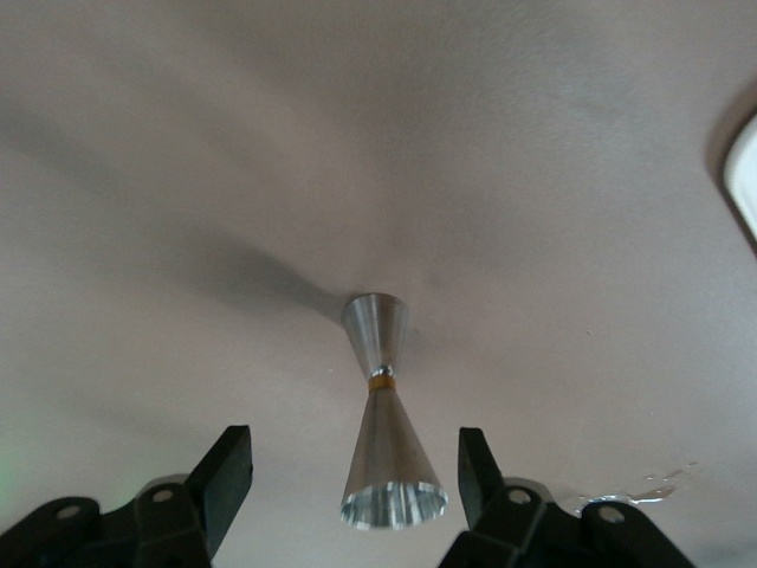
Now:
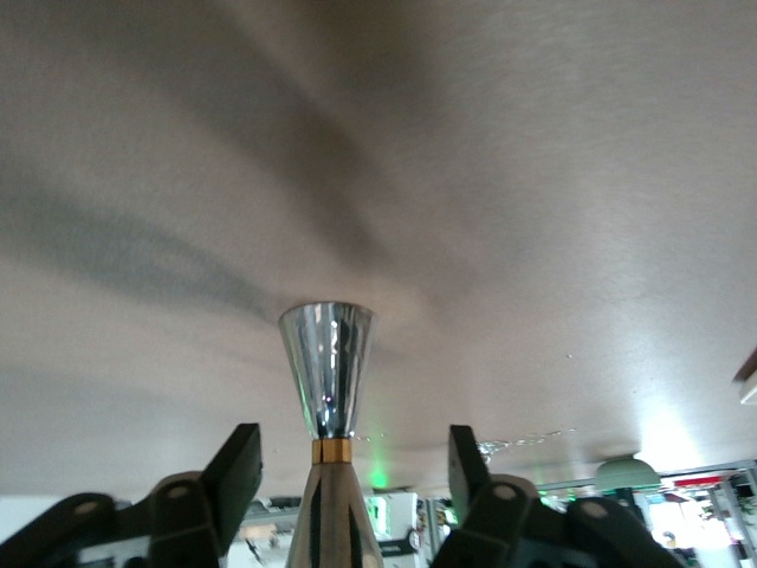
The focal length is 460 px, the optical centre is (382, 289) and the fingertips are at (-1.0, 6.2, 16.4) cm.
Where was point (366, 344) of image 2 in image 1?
[401, 320]
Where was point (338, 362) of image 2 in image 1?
[379, 328]
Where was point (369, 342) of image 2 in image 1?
[404, 321]
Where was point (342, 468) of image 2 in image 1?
[389, 392]
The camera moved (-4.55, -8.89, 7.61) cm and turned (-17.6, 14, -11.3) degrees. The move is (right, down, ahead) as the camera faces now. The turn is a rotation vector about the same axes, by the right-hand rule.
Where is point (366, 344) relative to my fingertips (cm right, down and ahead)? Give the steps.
Same point in image 1: (401, 320)
Lens distortion: small
With the camera's turn undone = (401, 320) rotated by (17.6, -14, 11.3) degrees = (294, 168)
Shift in y = 168 - 344 = -176 px
Pixels from centre = 168 - 289 = -121 px
Depth = (focal length * move down - pixels from centre * move ahead) / shift = (460 * (-8.89) - (-121) * 7.61) / (-176) = (-4089.4 - (-920.81)) / (-176) = -3168.59 / (-176) = 18.0 cm
Right of the camera = (x - centre x) * depth / focal length = (366 - 382) * 18.0 / 460 = -0.6 cm
Down from the camera = (y - centre y) * depth / focal length = (344 - 289) * 18.0 / 460 = 2.2 cm
Offset = (right, down, depth) - fingertips = (-0.6, 2.2, 18.0) - (-1.0, 6.2, 16.4) = (0.4, -4.0, 1.6) cm
Between the fingers? no
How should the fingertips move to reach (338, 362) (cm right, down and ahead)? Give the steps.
Same point in image 1: (379, 328)
Lens distortion: small
With the camera's turn undone = (379, 328) rotated by (17.6, -14, 11.3) degrees = (269, 171)
Shift in y = 171 - 362 = -191 px
Pixels from centre = 171 - 289 = -118 px
Depth = (focal length * move down - pixels from centre * move ahead) / shift = (460 * (-8.89) - (-118) * 7.61) / (-191) = (-4089.4 - (-897.98)) / (-191) = -3191.42 / (-191) = 16.7 cm
Right of the camera = (x - centre x) * depth / focal length = (338 - 382) * 16.7 / 460 = -1.6 cm
Down from the camera = (y - centre y) * depth / focal length = (362 - 289) * 16.7 / 460 = 2.7 cm
Offset = (right, down, depth) - fingertips = (-1.6, 2.7, 16.7) - (-1.0, 6.2, 16.4) = (-0.6, -3.5, 0.3) cm
Between the fingers? no
